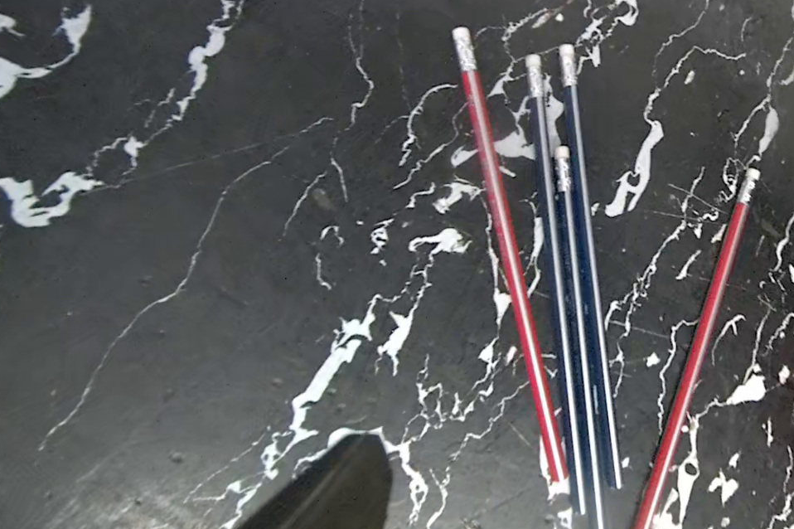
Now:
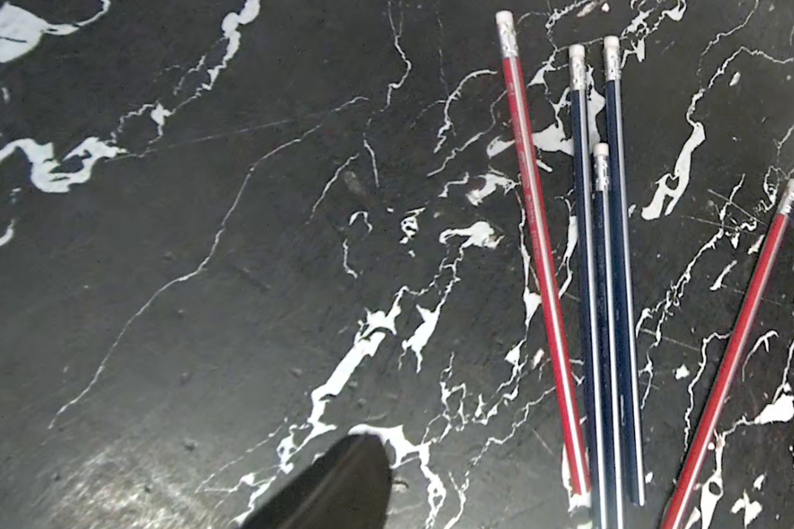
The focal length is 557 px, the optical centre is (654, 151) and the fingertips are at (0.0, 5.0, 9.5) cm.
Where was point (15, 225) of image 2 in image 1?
out of view
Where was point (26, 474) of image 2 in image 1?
[19, 495]
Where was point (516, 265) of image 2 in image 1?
[485, 268]
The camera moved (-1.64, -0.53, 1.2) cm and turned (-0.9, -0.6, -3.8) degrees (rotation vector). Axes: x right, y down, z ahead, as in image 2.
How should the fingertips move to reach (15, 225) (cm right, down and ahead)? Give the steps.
Same point in image 1: out of view, so can't triangulate
Depth ~ 17.2 cm
Right of the camera ~ -19.8 cm
Down from the camera ~ 2.1 cm
From the fingertips = (right, down, depth) - fingertips = (-19.8, 2.1, 17.2) - (0.0, 5.0, 9.5) = (-19.8, -2.9, 7.7) cm
Is that point where the fingertips would close? no
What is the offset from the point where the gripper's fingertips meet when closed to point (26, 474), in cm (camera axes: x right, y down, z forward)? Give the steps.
Same point in image 1: (19, 495)
Lens distortion: small
Corrected for the turn = (19, 495) rotated by (0.9, 0.6, 3.8) degrees = (17, 437)
Parallax in y = 437 - 474 = -37 px
Pixels from centre = 437 - 151 = 286 px
Depth = (focal length * move down - pixels from centre * move ahead) / parallax = (557 * (-0.53) - 286 * 1.2) / (-37) = (-295.21 - 343.2) / (-37) = -638.41 / (-37) = 17.3 cm
Right of the camera ~ -19.6 cm
Down from the camera ~ 9.5 cm
From the fingertips = (right, down, depth) - fingertips = (-19.6, 9.5, 17.3) - (0.0, 5.0, 9.5) = (-19.6, 4.5, 7.8) cm
Is that point where the fingertips would close? no
